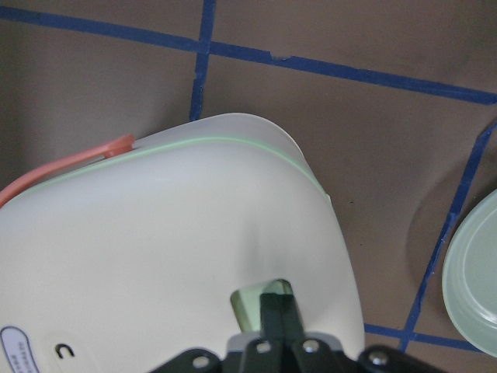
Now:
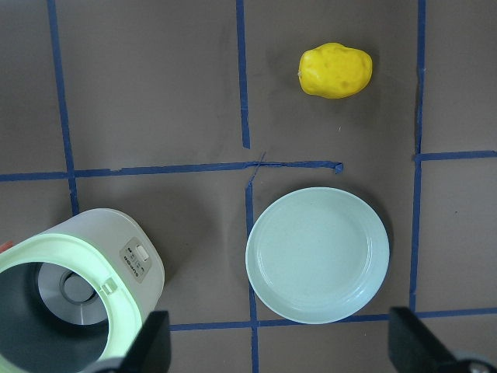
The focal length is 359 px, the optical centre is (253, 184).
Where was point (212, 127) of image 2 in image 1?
[465, 20]
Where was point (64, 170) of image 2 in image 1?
[195, 37]
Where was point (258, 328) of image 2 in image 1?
[411, 342]
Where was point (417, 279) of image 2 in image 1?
out of view
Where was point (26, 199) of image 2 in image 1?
[120, 72]
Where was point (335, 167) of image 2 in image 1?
out of view
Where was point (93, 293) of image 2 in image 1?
hidden
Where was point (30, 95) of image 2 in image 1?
out of view
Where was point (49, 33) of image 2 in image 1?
out of view
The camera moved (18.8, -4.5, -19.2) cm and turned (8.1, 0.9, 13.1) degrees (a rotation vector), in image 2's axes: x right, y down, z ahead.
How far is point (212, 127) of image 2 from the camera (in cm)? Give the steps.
In image 1: (465, 20)
Lens distortion: small
With the camera's turn undone = (465, 20) rotated by (-8.1, -0.9, -13.1) degrees = (411, 39)
Shift in x = 411 - 212 = 199 px
Pixels from centre = 411 - 253 = 158 px
Depth = (focal length * move right - pixels from centre * move ahead) / shift = (359 * 18.8 - 158 * (-19.2)) / 199 = (6749.2 - (-3033.6)) / 199 = 9782.8 / 199 = 49.2 cm
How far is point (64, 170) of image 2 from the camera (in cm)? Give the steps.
In image 1: (195, 37)
Lens distortion: small
With the camera's turn undone = (195, 37) rotated by (-8.1, -0.9, -13.1) degrees = (167, 109)
Shift in x = 167 - 64 = 103 px
Pixels from centre = 167 - 253 = -86 px
Depth = (focal length * move right - pixels from centre * move ahead) / shift = (359 * 18.8 - (-86) * (-19.2)) / 103 = (6749.2 - 1651.2) / 103 = 5098 / 103 = 49.5 cm
